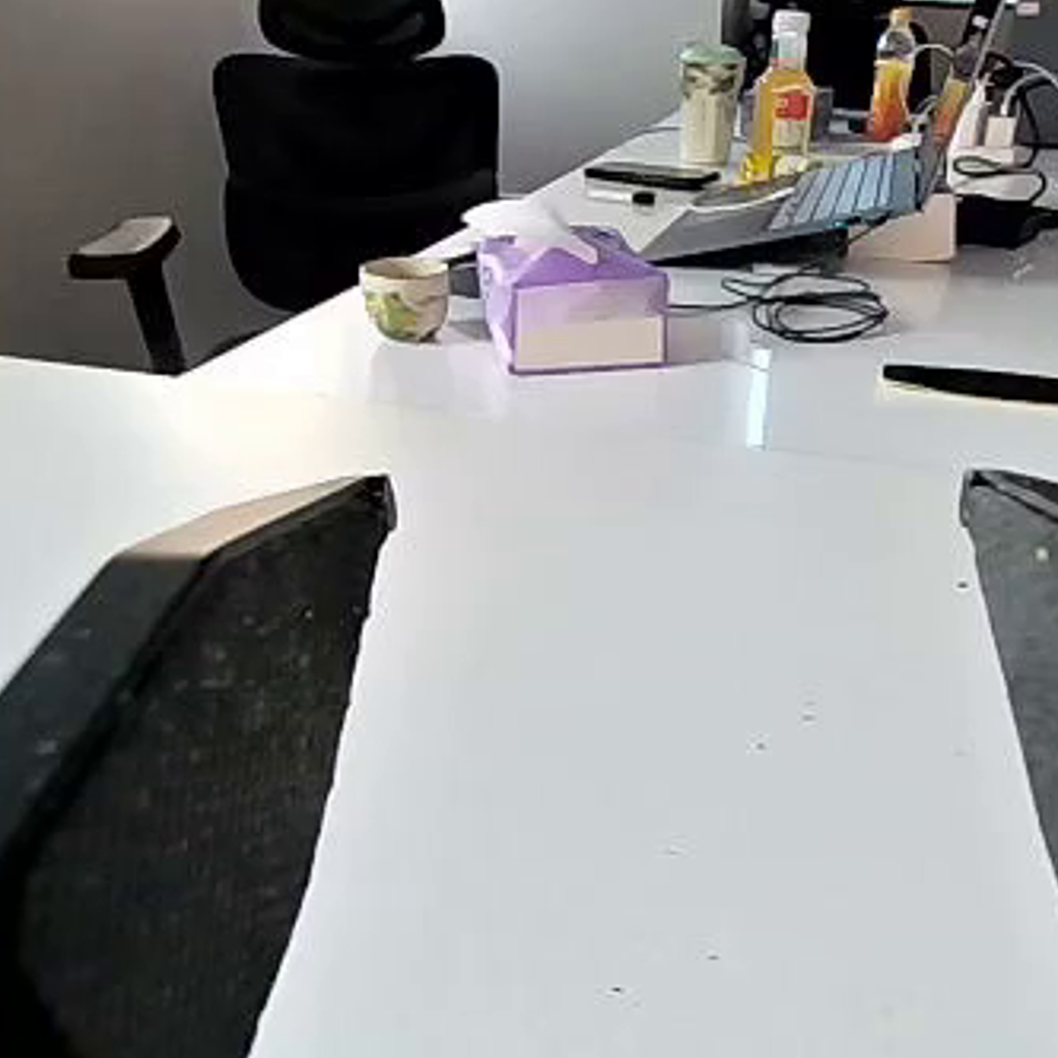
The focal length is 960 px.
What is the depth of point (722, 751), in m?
0.284
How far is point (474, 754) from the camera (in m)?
0.279
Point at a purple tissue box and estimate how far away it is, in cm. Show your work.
Position in the image: (560, 312)
Endpoints: (483, 306), (664, 295)
Size in the image = √((664 − 483)² + (306 − 295)²) = 181 px
True size ≈ 10.7 cm
Distance = focal length × true size / size in the image = 960 × 10.7 / 181 = 56.8 cm
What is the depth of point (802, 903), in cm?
23.8
